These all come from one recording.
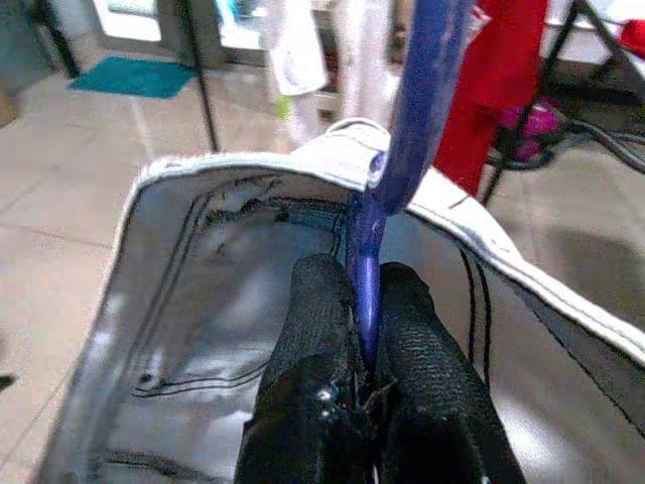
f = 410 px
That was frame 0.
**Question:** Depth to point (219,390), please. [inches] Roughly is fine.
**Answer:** ~6in

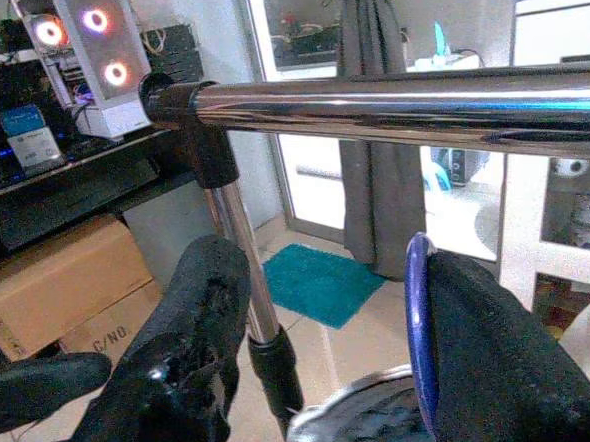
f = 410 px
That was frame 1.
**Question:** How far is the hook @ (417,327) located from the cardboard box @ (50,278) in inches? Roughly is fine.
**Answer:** ~49in

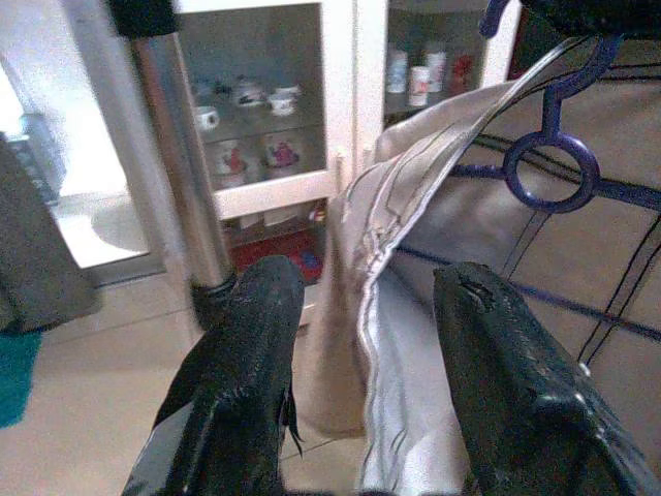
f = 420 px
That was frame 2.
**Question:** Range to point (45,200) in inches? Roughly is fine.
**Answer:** ~40in

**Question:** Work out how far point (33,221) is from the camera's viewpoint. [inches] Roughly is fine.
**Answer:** ~37in

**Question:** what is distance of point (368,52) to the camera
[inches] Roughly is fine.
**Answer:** ~31in

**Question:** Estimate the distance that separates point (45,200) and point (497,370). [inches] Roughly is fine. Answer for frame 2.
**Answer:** ~48in

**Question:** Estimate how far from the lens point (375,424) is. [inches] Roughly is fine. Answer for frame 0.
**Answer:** ~2in

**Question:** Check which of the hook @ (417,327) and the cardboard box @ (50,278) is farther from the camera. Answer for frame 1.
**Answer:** the cardboard box

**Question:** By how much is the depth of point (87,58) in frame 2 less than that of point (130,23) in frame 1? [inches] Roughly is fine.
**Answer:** 7in

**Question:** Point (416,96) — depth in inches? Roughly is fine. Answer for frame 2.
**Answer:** ~36in

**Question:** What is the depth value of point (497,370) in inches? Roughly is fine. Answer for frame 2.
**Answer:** ~3in

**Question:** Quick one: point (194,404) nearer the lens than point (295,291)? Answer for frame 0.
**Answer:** no

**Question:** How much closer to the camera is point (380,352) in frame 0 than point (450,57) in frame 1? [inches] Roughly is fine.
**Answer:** 38in

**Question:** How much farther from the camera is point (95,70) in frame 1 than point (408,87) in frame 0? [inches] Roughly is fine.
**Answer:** 41in

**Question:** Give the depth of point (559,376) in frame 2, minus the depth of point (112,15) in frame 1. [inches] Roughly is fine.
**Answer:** -41in

